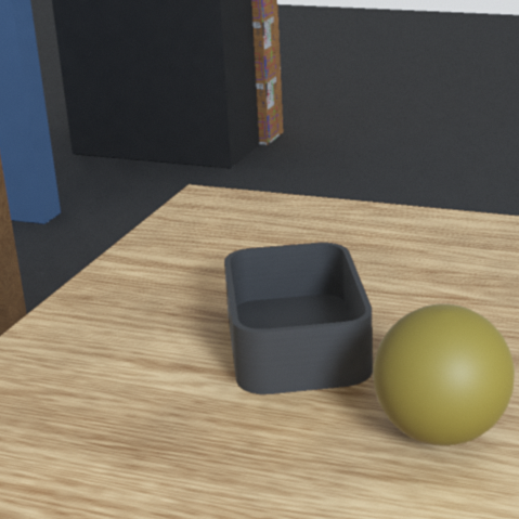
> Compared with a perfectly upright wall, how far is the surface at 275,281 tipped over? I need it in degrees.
0
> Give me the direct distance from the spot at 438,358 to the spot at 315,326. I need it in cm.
8.1
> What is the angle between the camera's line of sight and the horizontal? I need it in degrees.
24
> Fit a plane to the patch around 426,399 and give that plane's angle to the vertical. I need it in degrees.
12
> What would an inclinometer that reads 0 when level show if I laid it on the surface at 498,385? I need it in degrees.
77
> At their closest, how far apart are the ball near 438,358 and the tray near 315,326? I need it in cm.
2.5
